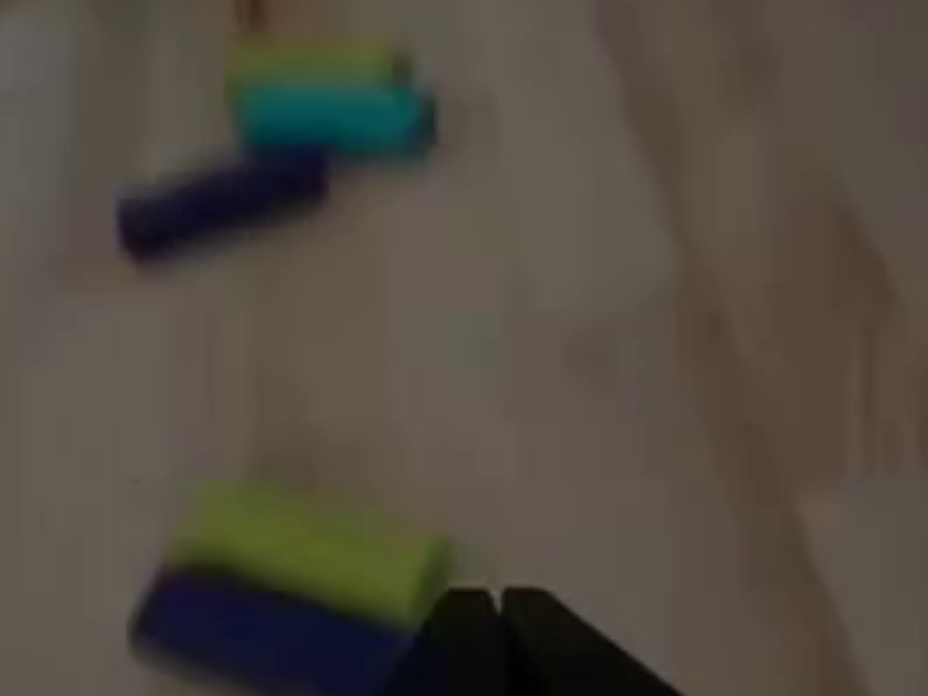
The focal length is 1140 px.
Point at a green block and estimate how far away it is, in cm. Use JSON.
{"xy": [309, 547], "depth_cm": 29.2}
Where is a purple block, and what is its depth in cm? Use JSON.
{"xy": [302, 652], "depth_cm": 27.3}
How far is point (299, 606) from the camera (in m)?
0.282
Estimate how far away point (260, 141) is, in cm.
41.7
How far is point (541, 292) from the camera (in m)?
0.340
